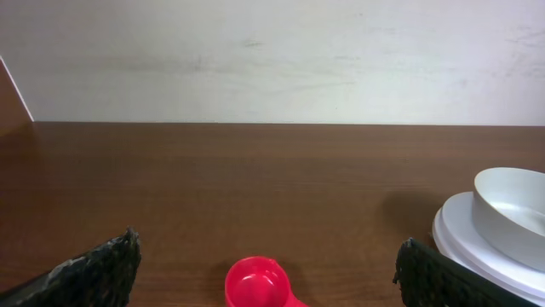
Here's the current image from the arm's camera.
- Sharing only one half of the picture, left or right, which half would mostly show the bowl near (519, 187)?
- right
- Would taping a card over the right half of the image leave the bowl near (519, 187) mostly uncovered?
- no
